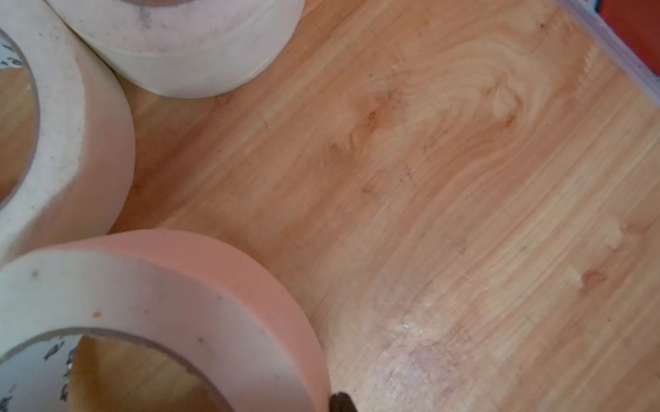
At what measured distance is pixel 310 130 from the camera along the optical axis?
0.509ft

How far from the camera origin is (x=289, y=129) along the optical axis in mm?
154

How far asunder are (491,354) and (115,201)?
0.18 meters

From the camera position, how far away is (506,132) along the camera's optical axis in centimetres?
16.7

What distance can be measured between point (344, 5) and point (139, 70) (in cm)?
10.0

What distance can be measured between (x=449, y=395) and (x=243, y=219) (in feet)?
0.39

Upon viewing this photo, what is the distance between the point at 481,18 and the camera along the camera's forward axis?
17.4 centimetres

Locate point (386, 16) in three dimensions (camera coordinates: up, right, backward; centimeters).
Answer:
(8.5, 2.6, -16.8)

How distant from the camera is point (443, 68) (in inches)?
6.60

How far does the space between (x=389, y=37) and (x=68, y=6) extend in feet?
0.45

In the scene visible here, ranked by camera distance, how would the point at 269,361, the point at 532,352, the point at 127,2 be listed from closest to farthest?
the point at 269,361 < the point at 127,2 < the point at 532,352

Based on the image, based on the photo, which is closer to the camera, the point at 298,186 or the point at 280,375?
the point at 280,375

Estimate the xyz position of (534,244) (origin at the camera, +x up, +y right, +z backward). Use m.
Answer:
(-0.017, 0.094, -0.162)

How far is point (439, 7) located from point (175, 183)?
15.0cm

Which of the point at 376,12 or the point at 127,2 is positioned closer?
the point at 127,2

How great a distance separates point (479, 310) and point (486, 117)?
0.279 ft

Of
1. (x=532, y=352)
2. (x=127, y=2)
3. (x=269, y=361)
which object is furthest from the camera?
(x=532, y=352)

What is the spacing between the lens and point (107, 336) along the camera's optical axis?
6.8 cm

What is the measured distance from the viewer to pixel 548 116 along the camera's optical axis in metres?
0.17

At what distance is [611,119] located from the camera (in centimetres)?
17.5

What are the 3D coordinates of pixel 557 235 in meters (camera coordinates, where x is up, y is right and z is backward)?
(-0.014, 0.105, -0.164)

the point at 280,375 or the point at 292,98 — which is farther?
the point at 292,98

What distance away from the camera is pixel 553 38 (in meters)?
0.18
